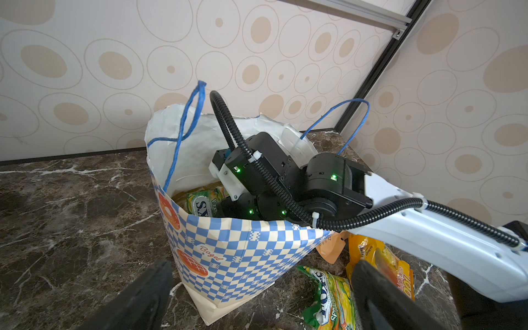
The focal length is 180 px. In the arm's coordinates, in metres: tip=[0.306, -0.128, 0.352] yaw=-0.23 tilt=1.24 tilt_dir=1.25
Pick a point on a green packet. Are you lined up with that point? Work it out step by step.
Green packet: pixel (330, 314)
Going straight down, the gripper lands: below the picture
Offset right in the picture ≈ 0.202 m
Offset up in the picture ≈ 0.020 m
Picture right, in the arm's axes = (cos(yaw), sin(yaw)) = (cos(-0.23), sin(-0.23)) = (0.974, -0.228)
Picture up, in the arm's axes = (-sin(yaw), cos(yaw)) = (0.228, 0.974)
Move = offset right × picture right + offset up × picture up = 0.202 × (0.974, -0.228) + 0.020 × (0.228, 0.974) = (0.201, -0.027) m
Target = tip + move = (0.306, -0.128) + (0.201, -0.027) = (0.507, -0.155) m
Length of the move = √(0.201² + (-0.027)²) = 0.203 m
Lined up (within 0.02 m)? 0.203 ≥ 0.02, so no
